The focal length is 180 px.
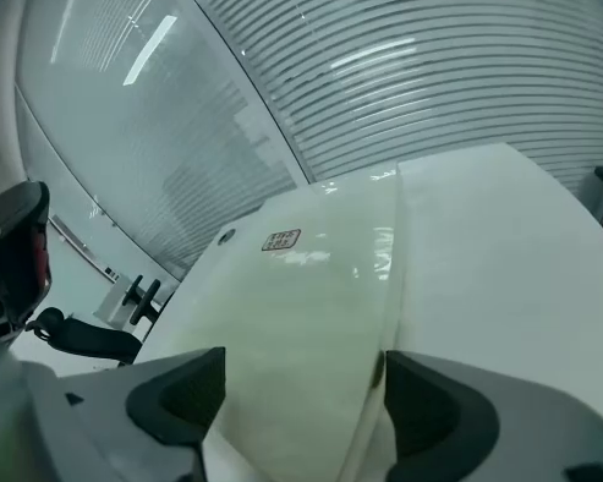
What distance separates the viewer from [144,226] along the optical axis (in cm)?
74.7

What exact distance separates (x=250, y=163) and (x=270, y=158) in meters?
0.06

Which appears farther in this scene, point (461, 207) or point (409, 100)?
point (409, 100)

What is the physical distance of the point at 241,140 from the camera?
428 mm

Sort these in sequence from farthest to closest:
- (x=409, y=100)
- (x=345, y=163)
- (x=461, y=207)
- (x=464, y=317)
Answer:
(x=345, y=163), (x=409, y=100), (x=461, y=207), (x=464, y=317)

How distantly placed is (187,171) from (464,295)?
67.9cm

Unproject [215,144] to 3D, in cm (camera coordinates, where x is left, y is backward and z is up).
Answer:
(22.8, -44.5, 25.8)

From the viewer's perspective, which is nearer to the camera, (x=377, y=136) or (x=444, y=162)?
(x=444, y=162)

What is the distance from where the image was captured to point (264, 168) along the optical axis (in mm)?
471

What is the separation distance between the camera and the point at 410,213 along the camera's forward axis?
0.21 metres

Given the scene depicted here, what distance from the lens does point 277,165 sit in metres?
0.46

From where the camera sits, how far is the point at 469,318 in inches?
3.87

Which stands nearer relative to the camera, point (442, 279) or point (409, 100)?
point (442, 279)

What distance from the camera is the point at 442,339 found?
0.10 m

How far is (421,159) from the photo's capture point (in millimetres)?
293

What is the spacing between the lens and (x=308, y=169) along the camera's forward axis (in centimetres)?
45.0

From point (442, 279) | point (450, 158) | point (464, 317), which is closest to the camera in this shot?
point (464, 317)

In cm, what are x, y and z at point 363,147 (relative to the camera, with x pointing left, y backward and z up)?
(-13.8, -38.2, 21.2)

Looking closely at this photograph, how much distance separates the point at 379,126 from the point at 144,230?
104.6 cm

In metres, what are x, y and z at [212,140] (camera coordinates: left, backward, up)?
(0.236, -0.437, 0.269)

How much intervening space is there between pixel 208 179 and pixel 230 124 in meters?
0.19

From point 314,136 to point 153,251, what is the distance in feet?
3.37

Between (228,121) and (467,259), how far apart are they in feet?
1.72
